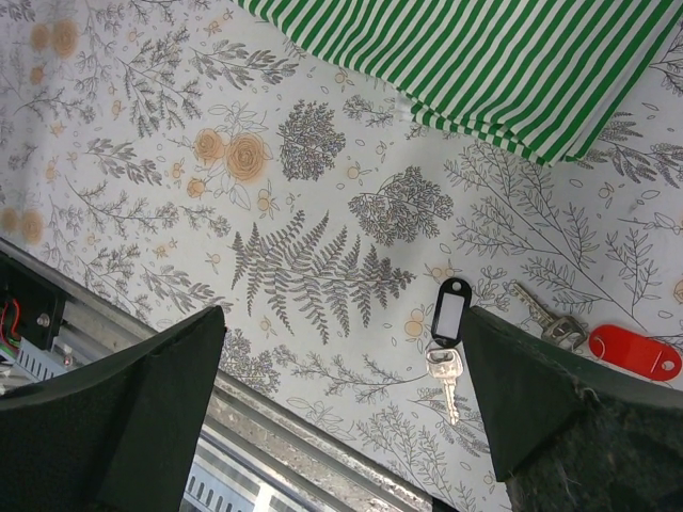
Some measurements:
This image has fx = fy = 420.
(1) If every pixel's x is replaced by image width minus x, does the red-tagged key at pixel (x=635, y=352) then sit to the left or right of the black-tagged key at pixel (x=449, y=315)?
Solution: Left
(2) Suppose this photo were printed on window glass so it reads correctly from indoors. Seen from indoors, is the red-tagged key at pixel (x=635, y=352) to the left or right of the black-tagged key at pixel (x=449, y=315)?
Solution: Right
